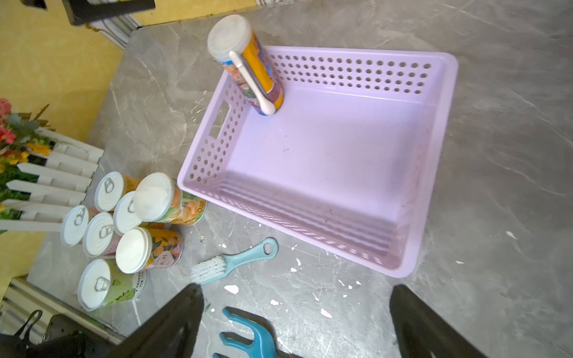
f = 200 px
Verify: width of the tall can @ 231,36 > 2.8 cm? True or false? true
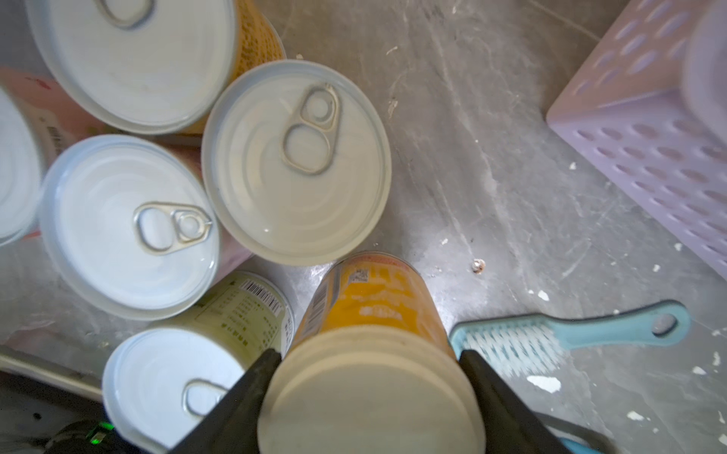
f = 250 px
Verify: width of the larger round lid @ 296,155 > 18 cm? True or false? false
